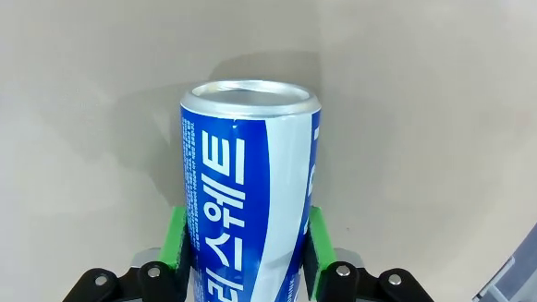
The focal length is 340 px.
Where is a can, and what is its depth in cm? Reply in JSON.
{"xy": [247, 197], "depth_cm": 10.5}
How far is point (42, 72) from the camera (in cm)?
13.2
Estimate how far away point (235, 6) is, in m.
0.134
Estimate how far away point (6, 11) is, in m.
0.118
